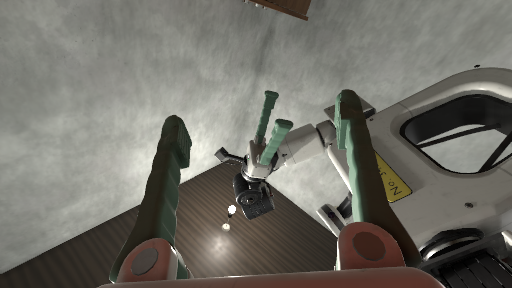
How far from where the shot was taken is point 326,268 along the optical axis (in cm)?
189.9

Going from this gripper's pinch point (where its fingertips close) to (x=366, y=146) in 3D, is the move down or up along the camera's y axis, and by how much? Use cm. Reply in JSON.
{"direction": "down", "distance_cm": 2.2}

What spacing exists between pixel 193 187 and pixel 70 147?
1.20 meters

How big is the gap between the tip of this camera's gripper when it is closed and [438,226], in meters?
0.48

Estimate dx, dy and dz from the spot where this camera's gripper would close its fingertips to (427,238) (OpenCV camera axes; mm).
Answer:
(352, 216, 246)

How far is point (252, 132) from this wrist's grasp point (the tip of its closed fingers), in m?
2.35

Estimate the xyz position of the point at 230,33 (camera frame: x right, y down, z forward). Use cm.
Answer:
(-20.3, -88.1, 162.7)

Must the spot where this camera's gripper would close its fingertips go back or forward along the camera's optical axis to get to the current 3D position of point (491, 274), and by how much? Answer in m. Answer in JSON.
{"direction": "forward", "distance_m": 0.176}

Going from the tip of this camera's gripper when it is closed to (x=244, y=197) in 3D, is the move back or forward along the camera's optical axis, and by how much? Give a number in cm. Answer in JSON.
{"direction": "forward", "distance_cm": 35.4}

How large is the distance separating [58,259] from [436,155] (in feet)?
9.12

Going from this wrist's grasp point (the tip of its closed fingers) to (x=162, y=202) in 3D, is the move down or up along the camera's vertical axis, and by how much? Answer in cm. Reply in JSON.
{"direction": "down", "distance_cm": 5.0}

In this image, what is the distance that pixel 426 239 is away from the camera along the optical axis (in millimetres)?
422

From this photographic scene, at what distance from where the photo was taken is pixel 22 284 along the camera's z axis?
126.2 cm

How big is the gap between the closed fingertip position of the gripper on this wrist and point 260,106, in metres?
2.19

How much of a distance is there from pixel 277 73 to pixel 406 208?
182.9 centimetres

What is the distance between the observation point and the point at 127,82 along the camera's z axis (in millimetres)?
1231

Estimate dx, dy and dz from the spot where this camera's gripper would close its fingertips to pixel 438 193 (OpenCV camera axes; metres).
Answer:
(0.400, 0.130, 0.274)

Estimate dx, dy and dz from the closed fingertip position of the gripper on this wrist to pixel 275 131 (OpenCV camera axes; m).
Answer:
(0.034, -0.002, 0.208)

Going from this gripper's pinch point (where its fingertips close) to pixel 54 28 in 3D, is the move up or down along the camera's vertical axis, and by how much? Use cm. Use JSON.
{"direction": "up", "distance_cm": 47.7}

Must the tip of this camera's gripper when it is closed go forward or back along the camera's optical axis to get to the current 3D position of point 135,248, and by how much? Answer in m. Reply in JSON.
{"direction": "back", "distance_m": 0.098}
